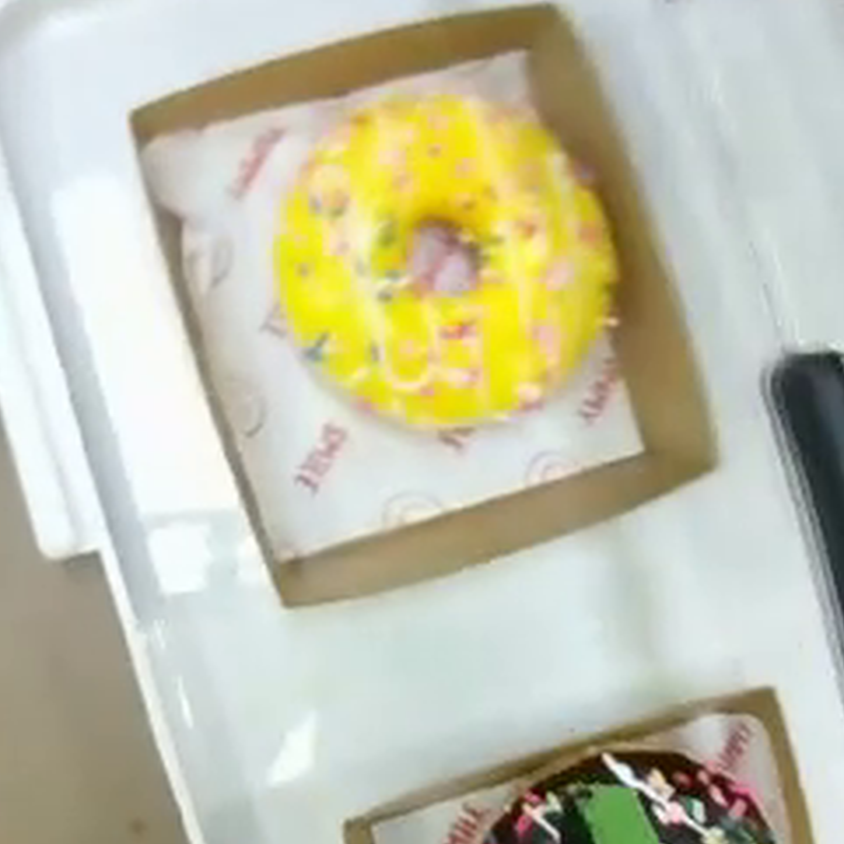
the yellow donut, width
About 9.2 cm across.

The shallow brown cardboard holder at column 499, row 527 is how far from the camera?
Depth: 34.7 cm.

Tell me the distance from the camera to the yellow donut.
Maybe 33.4 cm.

